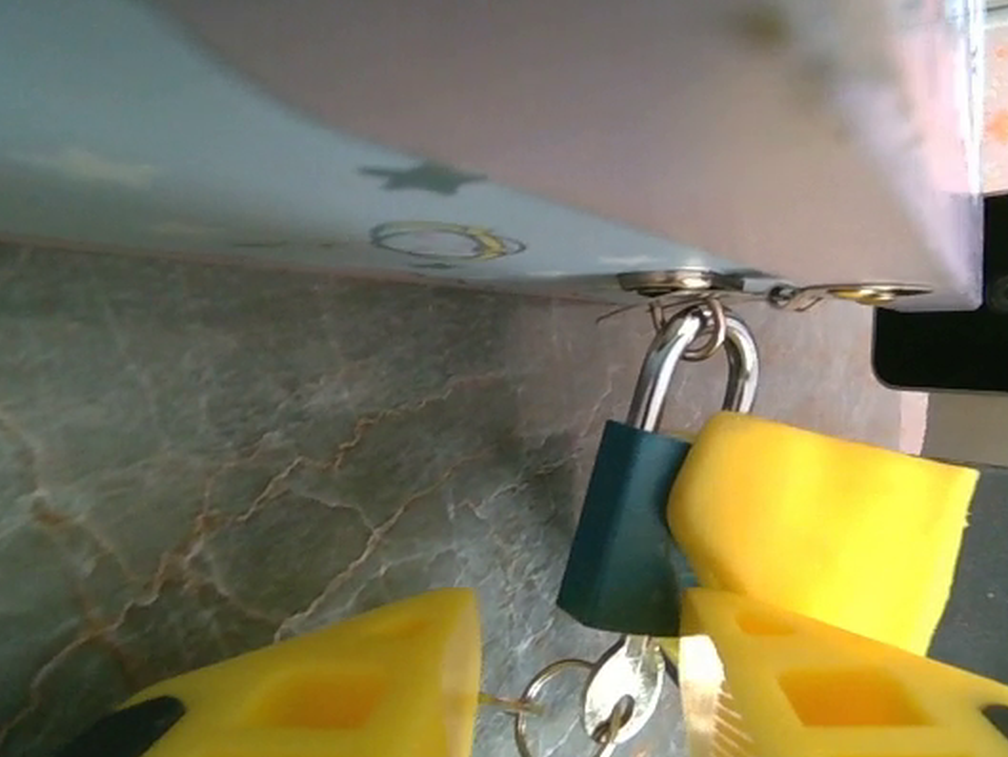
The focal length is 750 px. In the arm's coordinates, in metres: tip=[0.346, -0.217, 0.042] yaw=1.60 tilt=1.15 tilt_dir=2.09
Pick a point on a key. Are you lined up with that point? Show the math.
Key: pixel (627, 696)
Where the gripper would land if lowered vertically: (579, 622)
Error right in the picture ≈ 0.007 m
Error up in the picture ≈ -0.011 m
Picture right, in the arm's axes = (cos(yaw), sin(yaw)) = (cos(1.60), sin(1.60)) = (-0.029, 1.000)
Picture up, in the arm's axes = (-sin(yaw), cos(yaw)) = (-1.000, -0.029)
Move = error right × picture right + error up × picture up = 0.007 × (-0.029, 1.000) + (-0.011) × (-1.000, -0.029) = (0.011, 0.007) m
Target = tip + move = (0.346, -0.217) + (0.011, 0.007) = (0.357, -0.210) m
Length of the move = √(0.011² + 0.007²) = 0.013 m
Lined up (within 0.02 m)? 0.013 < 0.02, so yes
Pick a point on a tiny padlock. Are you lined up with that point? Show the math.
Tiny padlock: pixel (627, 525)
Where the gripper would land if lowered vertically: (579, 622)
Error right in the picture ≈ -0.001 m
Error up in the picture ≈ 0.013 m
Picture right, in the arm's axes = (cos(yaw), sin(yaw)) = (cos(1.60), sin(1.60)) = (-0.029, 1.000)
Picture up, in the arm's axes = (-sin(yaw), cos(yaw)) = (-1.000, -0.029)
Move = error right × picture right + error up × picture up = -0.001 × (-0.029, 1.000) + 0.013 × (-1.000, -0.029) = (-0.013, -0.001) m
Target = tip + move = (0.346, -0.217) + (-0.013, -0.001) = (0.333, -0.218) m
Length of the move = √((-0.013)² + (-0.001)²) = 0.013 m
Lined up (within 0.02 m)? 0.013 < 0.02, so yes
